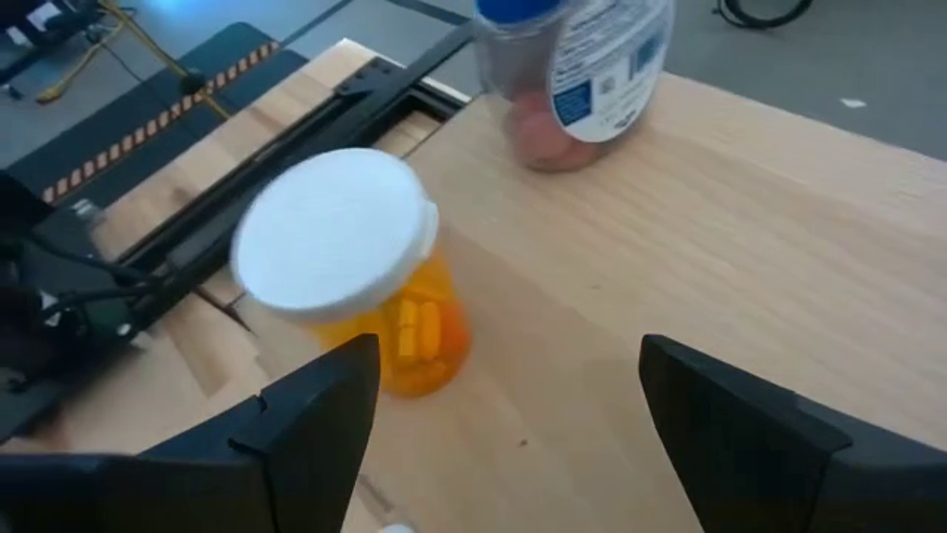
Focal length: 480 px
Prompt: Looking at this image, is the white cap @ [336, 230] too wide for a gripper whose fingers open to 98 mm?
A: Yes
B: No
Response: B: No

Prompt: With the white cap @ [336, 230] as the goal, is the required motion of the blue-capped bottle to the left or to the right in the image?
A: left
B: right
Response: A: left

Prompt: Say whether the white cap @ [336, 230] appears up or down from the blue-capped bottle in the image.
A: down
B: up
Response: A: down

